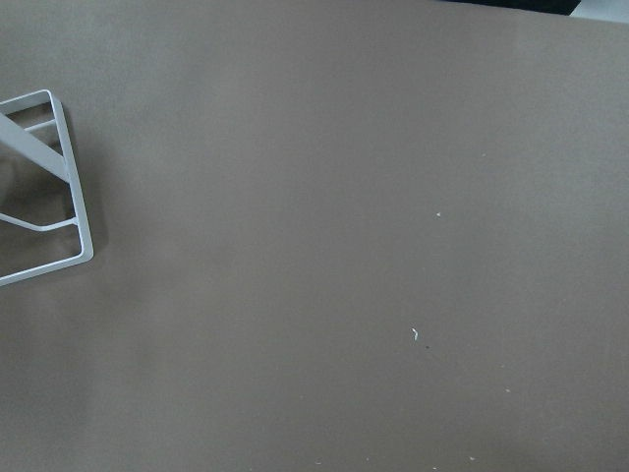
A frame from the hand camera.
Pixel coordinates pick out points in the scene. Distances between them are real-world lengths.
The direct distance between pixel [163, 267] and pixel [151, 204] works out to 4.8 cm.
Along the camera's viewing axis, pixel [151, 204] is 32.9 cm out.
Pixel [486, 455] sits 29.5 cm from the camera.
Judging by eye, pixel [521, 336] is 31.0 cm from the camera.
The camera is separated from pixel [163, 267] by 32.0 cm.
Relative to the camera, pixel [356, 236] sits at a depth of 32.4 cm.
